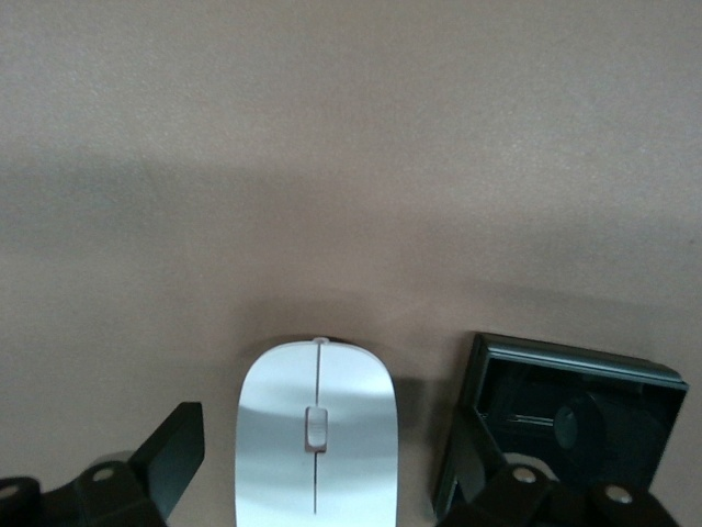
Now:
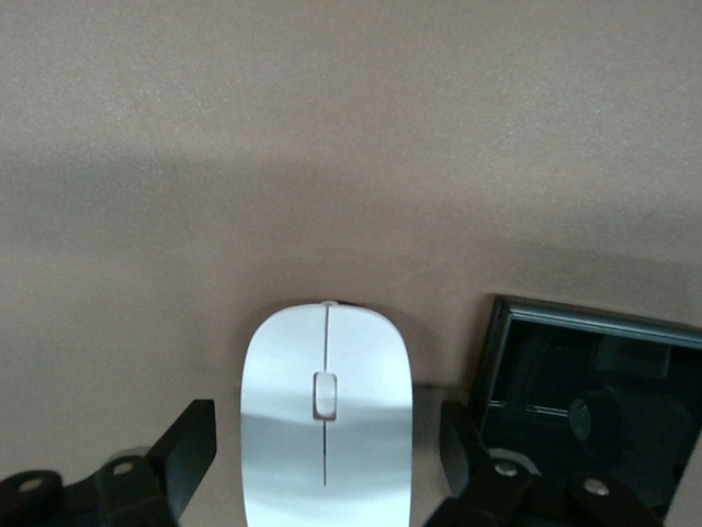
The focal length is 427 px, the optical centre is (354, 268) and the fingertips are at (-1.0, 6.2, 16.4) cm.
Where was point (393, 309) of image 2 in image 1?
[381, 345]
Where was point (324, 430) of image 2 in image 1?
[315, 461]
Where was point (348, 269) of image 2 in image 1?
[338, 307]
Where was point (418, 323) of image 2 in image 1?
[404, 358]
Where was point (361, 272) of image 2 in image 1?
[351, 311]
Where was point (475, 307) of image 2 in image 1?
[456, 343]
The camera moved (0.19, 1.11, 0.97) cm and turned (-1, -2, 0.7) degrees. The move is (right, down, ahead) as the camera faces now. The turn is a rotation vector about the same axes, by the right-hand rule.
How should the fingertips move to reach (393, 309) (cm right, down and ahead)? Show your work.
Match in image 1: (381, 345)
Lens distortion: small
Without the rotation = (381, 345) rotated by (1, 2, -0.7) degrees = (397, 337)
Parallax in y = 337 − 309 = 28 px
Pixels from centre = 337 − 268 = 69 px
Depth = (focal length × move down − pixels from centre × move ahead) ÷ parallax = (427 × 1.11 − 69 × 0.97) ÷ 28 = (473.97 − 66.93) ÷ 28 = 407.04 ÷ 28 = 14.5 cm
Right of the camera = (x − centre x) × depth ÷ focal length = (393 − 354) × 14.5 ÷ 427 = 1.3 cm
Down from the camera = (y − centre y) × depth ÷ focal length = (309 − 268) × 14.5 ÷ 427 = 1.4 cm
From the fingertips = (right, down, depth) − fingertips = (1.3, 1.4, 14.5) − (-1.0, 6.2, 16.4) = (2.3, -4.8, -1.9) cm
Between the fingers? no
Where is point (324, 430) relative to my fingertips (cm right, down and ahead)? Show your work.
Match in image 1: (315, 461)
Lens distortion: small
Without the rotation = (315, 461) rotated by (1, 2, -0.7) degrees = (333, 452)
Parallax in y = 452 − 430 = 22 px
Pixels from centre = 452 − 268 = 184 px
Depth = (focal length × move down − pixels from centre × move ahead) ÷ parallax = (427 × 1.11 − 184 × 0.97) ÷ 22 = (473.97 − 178.48) ÷ 22 = 295.49 ÷ 22 = 13.4 cm
Right of the camera = (x − centre x) × depth ÷ focal length = (324 − 354) × 13.4 ÷ 427 = -0.9 cm
Down from the camera = (y − centre y) × depth ÷ focal length = (430 − 268) × 13.4 ÷ 427 = 5.1 cm
From the fingertips = (right, down, depth) − fingertips = (-0.9, 5.1, 13.4) − (-1.0, 6.2, 16.4) = (0.1, -1.1, -3.0) cm
Between the fingers? maybe
